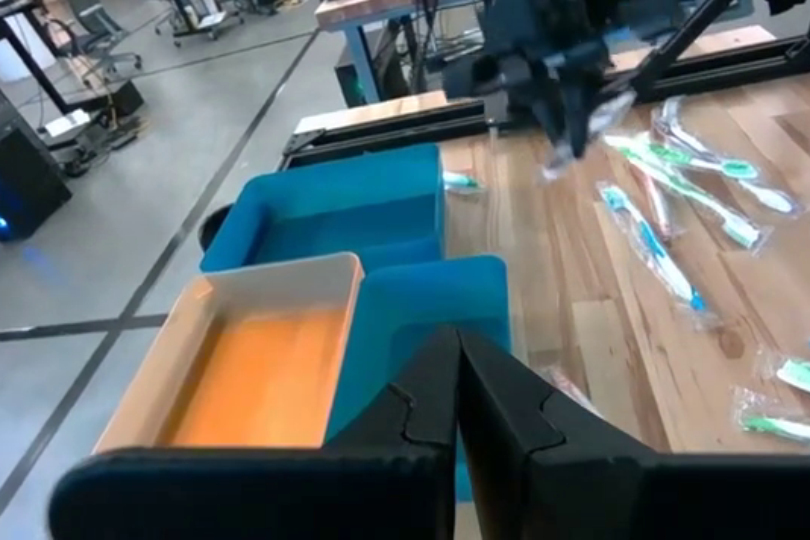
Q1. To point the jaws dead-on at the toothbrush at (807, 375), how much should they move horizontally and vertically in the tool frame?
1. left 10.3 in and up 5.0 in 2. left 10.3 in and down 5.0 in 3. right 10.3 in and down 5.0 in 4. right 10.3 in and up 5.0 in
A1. 3. right 10.3 in and down 5.0 in

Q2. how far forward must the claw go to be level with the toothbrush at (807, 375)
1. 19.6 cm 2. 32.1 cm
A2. 1. 19.6 cm

